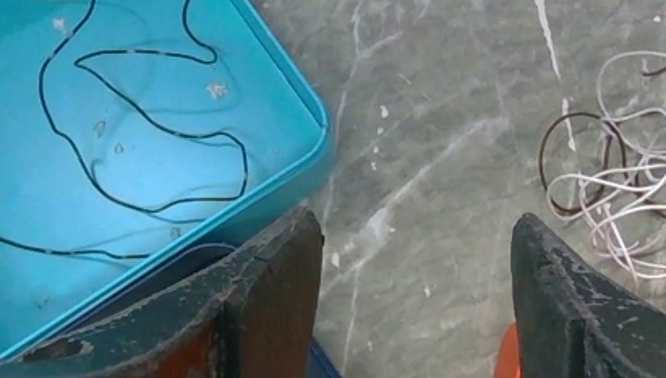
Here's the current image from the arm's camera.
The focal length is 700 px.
[request] So how far away from us is point (x=88, y=210) in this picture? A rough figure will do. Answer in a sentence.
[reply] Seen from the camera, point (x=88, y=210) lies at a depth of 368 mm.
[request] Between point (x=645, y=367) and point (x=394, y=145), what's closest to the camera? Answer in a sentence.
[reply] Of point (x=645, y=367) and point (x=394, y=145), nearest the camera position is point (x=645, y=367).
[request] which is deeper point (x=143, y=310) or point (x=527, y=72)
Answer in a sentence.
[reply] Of the pair point (x=143, y=310) and point (x=527, y=72), the one farther out is point (x=527, y=72).
[request] At what distance from the camera does point (x=230, y=266) appear? A rough figure will do. Tell me briefly.
[reply] In camera coordinates, point (x=230, y=266) has a depth of 111 mm.
[request] Please compute the straight-line distance between point (x=230, y=266) and point (x=88, y=210). A rough figure will do. Answer in a sentence.
[reply] A string stretched from point (x=230, y=266) to point (x=88, y=210) would measure 277 mm.
